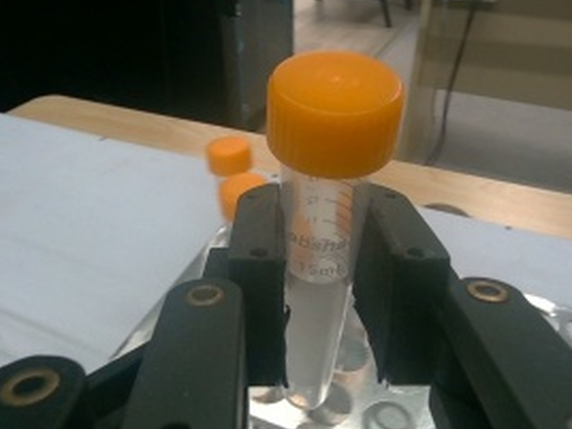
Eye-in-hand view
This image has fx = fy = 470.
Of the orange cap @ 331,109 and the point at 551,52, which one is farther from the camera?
The point at 551,52, I'd say.
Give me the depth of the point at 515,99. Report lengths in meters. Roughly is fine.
The depth is 1.40 meters.
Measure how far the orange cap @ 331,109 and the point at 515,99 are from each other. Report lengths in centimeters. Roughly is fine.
Approximately 153 centimeters.
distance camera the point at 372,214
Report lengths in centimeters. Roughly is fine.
9 centimeters from the camera.
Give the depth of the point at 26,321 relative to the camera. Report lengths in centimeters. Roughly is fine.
The depth is 30 centimeters.
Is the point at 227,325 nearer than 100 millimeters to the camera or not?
yep
